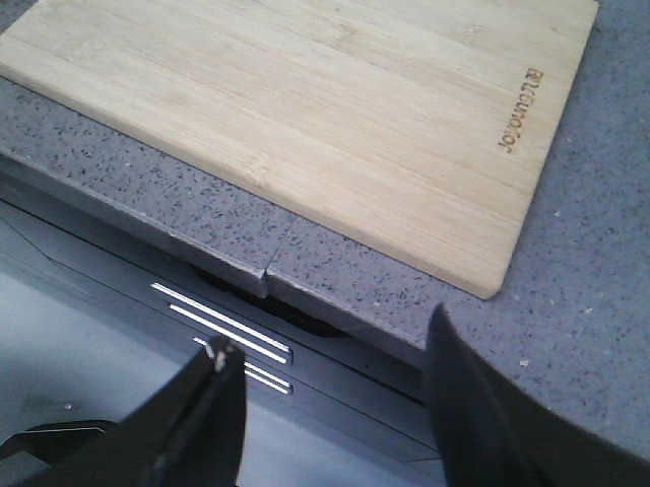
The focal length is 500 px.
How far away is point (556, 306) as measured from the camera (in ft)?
0.883

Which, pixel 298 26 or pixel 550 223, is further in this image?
pixel 298 26

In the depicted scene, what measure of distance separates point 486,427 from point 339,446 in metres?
1.092

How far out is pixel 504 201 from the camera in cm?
27.7

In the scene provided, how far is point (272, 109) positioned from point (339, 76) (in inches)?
1.89

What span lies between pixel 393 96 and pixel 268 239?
116 millimetres

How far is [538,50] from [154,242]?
0.273m

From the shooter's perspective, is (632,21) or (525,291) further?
(632,21)

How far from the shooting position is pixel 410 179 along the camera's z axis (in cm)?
28.0

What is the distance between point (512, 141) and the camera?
29.4cm

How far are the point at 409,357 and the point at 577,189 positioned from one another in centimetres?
14.4

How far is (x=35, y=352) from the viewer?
1.137m

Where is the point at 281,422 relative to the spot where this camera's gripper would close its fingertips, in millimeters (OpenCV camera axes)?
(-90, 384, 978)

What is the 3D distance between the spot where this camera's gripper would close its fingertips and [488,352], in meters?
0.165

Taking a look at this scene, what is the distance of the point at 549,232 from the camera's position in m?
0.288

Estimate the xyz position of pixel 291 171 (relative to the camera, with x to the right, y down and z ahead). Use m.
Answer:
(-0.017, -0.033, 0.280)

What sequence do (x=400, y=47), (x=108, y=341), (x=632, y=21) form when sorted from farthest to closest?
1. (x=108, y=341)
2. (x=632, y=21)
3. (x=400, y=47)

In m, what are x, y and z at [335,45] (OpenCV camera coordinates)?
(0.009, -0.119, 0.321)

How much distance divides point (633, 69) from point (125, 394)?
1.102m

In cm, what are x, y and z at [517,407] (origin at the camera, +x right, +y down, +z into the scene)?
(3.1, 2.8, 7.9)

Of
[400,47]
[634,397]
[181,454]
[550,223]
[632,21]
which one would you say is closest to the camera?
[181,454]

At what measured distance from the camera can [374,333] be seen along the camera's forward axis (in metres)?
0.269

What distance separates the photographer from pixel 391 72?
0.312 metres

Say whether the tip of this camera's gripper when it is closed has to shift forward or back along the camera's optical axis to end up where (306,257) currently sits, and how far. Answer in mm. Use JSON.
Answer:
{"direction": "forward", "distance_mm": 158}

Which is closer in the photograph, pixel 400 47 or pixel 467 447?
pixel 467 447

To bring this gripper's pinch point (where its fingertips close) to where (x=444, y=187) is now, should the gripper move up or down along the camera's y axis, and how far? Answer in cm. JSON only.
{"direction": "up", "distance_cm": 5.7}

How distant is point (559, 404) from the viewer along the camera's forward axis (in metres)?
0.248
